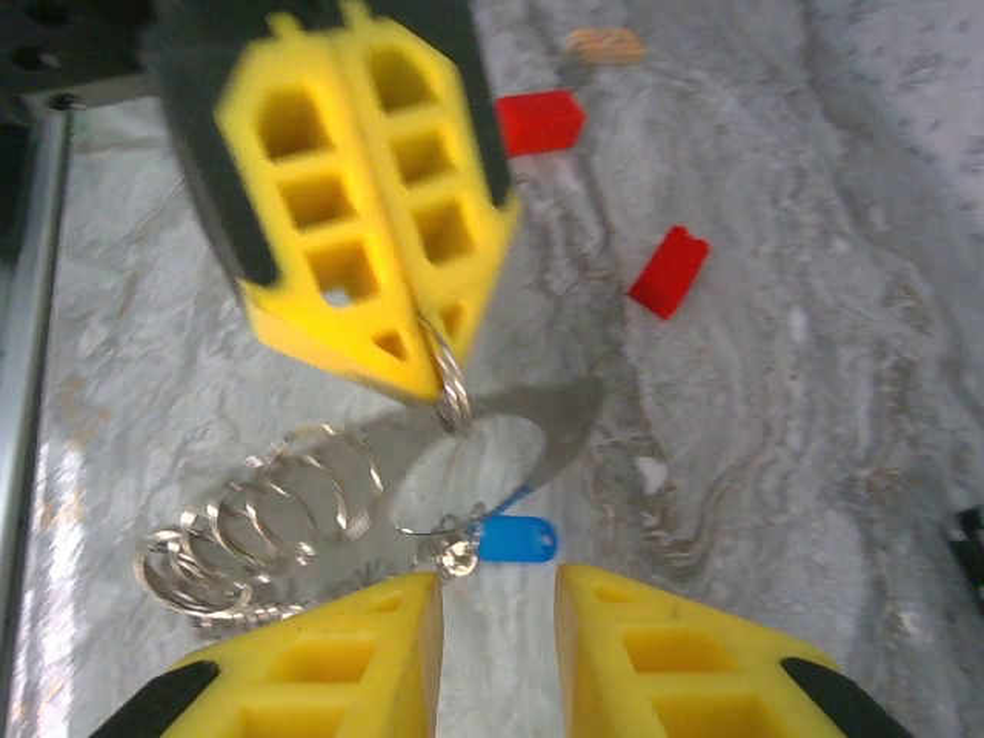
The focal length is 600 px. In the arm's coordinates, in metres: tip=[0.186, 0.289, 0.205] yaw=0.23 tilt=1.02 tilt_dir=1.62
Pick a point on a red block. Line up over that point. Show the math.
Red block: pixel (538, 122)
Where the gripper would land: (374, 688)
Gap right in the picture: about 0.075 m
Gap up in the picture: about 0.342 m
Picture right, in the arm's axes = (cos(yaw), sin(yaw)) = (cos(0.23), sin(0.23)) = (0.974, 0.228)
Picture up, in the arm's axes = (-sin(yaw), cos(yaw)) = (-0.228, 0.974)
Move = gap right * picture right + gap up * picture up = 0.075 * (0.974, 0.228) + 0.342 * (-0.228, 0.974) = (-0.005, 0.350) m
New position = tip + move = (0.186, 0.289) + (-0.005, 0.350) = (0.181, 0.639) m
Distance to move = sqrt((-0.005)^2 + 0.350^2) = 0.350 m
Lined up before the move (within 0.02 m)? 0.350 >= 0.02, so no
